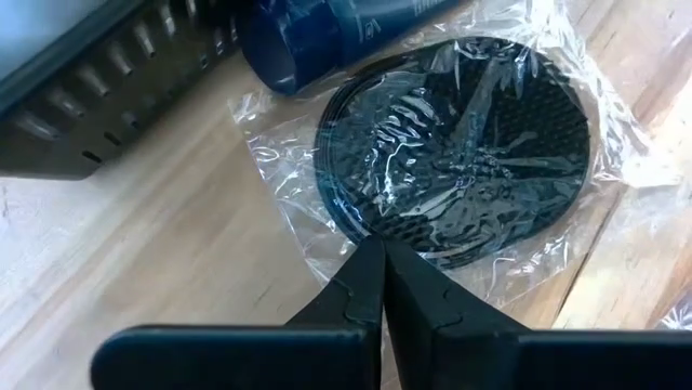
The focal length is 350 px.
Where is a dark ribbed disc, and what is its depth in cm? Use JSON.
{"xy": [452, 139], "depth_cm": 11.0}
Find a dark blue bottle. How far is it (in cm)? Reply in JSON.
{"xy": [304, 37], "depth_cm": 10.0}
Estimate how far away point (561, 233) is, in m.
0.11
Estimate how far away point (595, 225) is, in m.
0.11
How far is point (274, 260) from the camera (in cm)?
10.7
